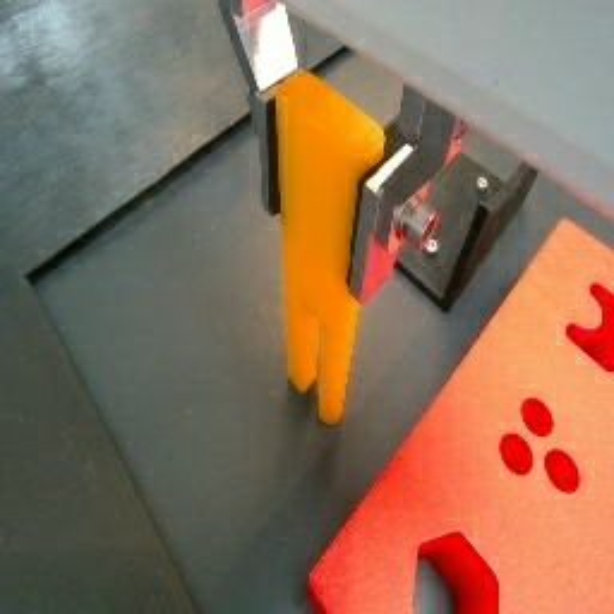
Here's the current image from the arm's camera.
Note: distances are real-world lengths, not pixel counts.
Point (468, 77) lies at a distance from point (279, 404) of about nineteen centimetres.
The z-distance from the camera to point (250, 550) is twenty centimetres.
Weighing point (507, 348) against point (596, 248) for camera distance, the nearer is point (507, 348).
Compared with point (468, 77), point (190, 586) is farther from the lens by thirteen centimetres.
A straight line from point (250, 550) to point (164, 339) would be twelve centimetres long.
The vector from point (190, 586) to point (596, 248) has a length of twenty-eight centimetres.
Along the camera's viewing axis, point (279, 404) is twenty-four centimetres out.
Point (164, 339) is at a depth of twenty-six centimetres.
